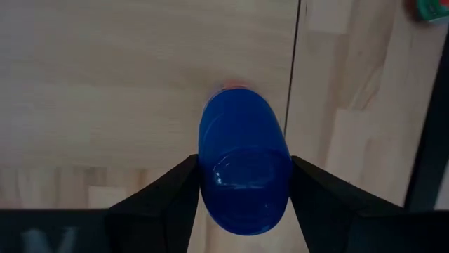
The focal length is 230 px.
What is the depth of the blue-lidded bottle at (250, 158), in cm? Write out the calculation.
True span: about 3.8 cm
Endpoints: (199, 158), (290, 158)
Span in the image = 290 - 199 = 91 px
Distance = focal length * true span / span in the image = 230 * 3.8 / 91 = 9.6 cm
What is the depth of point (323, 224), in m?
0.07
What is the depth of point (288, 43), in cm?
19.0
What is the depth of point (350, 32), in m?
0.24
